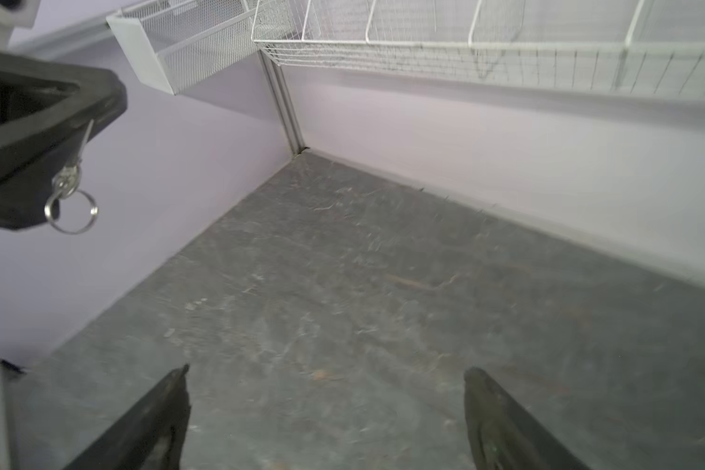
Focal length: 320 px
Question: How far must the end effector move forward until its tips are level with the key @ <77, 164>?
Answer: Roughly 91mm.

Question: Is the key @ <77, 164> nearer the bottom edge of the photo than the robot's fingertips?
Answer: No.

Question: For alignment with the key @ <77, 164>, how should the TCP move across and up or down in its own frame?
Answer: Move 123mm left and 34mm up.

